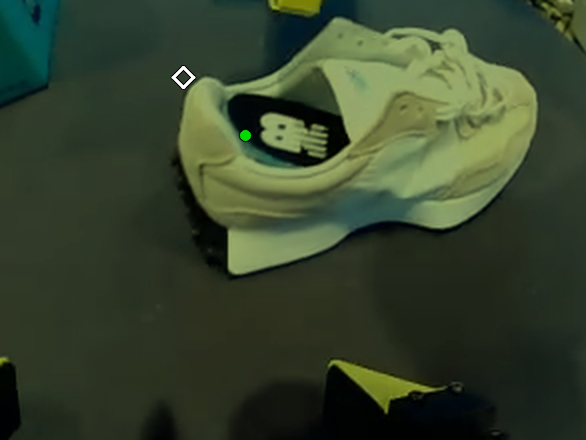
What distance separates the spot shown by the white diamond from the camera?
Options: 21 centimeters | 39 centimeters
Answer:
39 centimeters
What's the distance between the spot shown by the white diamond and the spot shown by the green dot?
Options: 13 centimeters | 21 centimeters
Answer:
21 centimeters
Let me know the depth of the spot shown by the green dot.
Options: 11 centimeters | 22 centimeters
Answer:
22 centimeters
